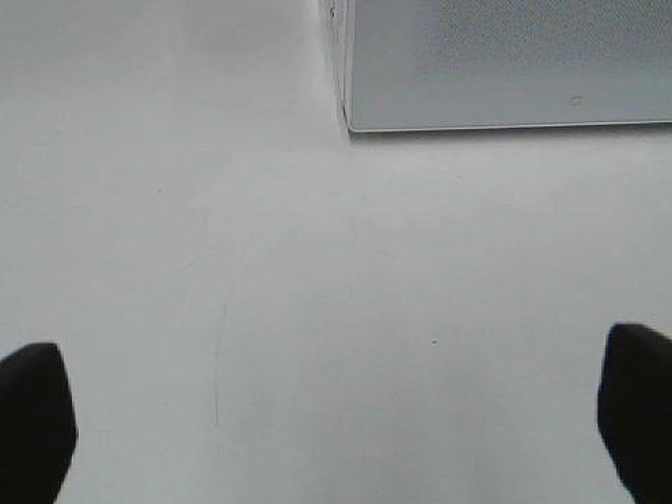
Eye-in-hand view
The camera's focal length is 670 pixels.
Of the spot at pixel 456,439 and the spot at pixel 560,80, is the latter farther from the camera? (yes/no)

yes

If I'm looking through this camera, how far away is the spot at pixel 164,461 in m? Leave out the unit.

0.372

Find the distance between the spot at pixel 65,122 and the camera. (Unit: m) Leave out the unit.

0.553

